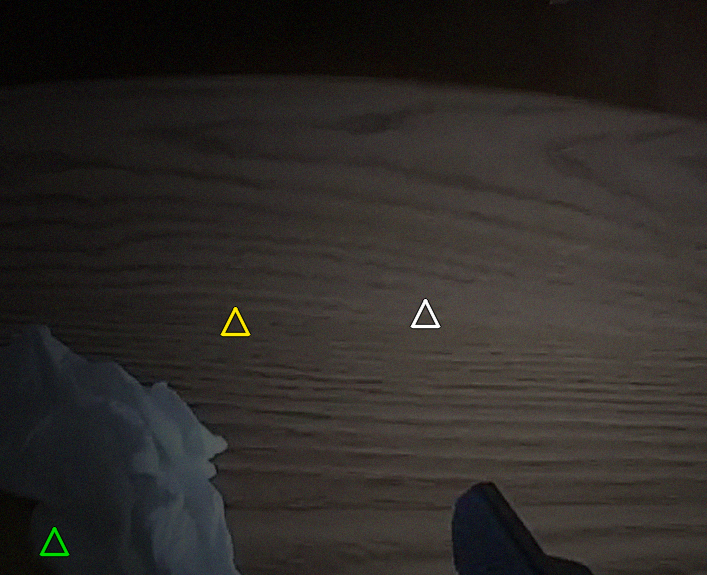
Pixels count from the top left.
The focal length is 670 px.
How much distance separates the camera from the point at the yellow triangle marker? 186 mm
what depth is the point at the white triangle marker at 190 mm
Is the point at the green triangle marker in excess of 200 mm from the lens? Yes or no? No
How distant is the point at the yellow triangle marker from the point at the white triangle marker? 54 mm
